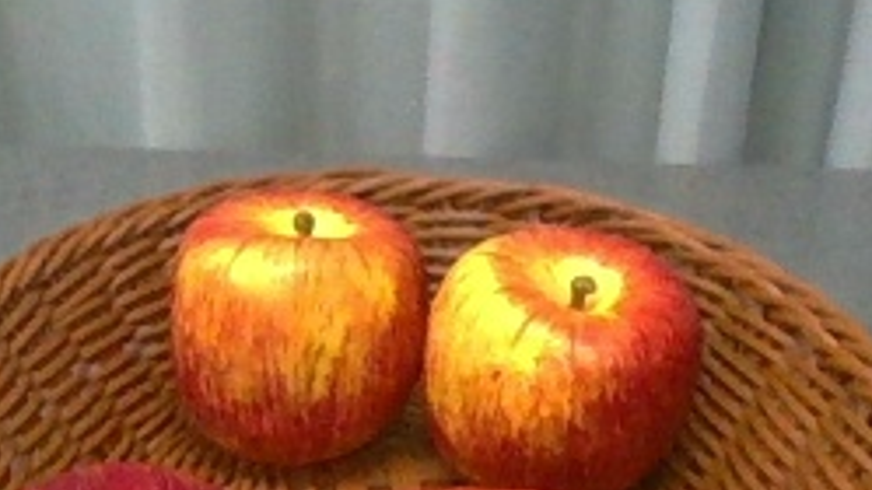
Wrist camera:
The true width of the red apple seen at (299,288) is 7 cm.
